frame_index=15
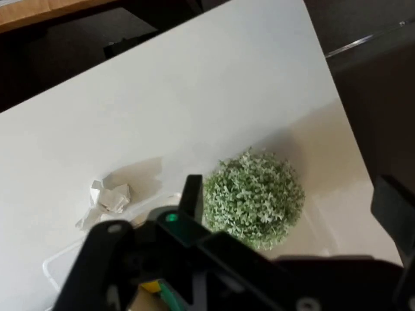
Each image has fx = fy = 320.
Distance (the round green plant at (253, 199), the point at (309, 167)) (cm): 14
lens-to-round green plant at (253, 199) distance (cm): 34
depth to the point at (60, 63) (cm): 119
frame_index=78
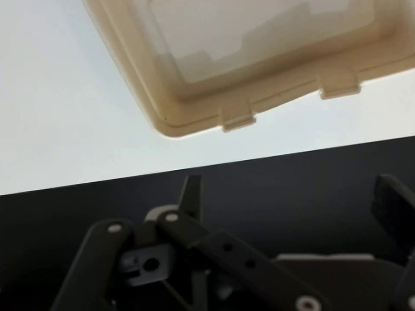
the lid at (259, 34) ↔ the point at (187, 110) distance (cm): 9
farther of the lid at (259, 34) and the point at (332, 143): point at (332, 143)
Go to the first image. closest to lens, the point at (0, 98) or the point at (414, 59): point at (414, 59)
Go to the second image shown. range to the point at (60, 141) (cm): 34
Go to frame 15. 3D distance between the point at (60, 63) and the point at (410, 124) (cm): 114
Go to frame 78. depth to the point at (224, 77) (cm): 28
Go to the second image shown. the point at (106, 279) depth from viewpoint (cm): 9
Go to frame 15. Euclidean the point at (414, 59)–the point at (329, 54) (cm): 38
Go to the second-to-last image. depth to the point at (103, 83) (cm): 45
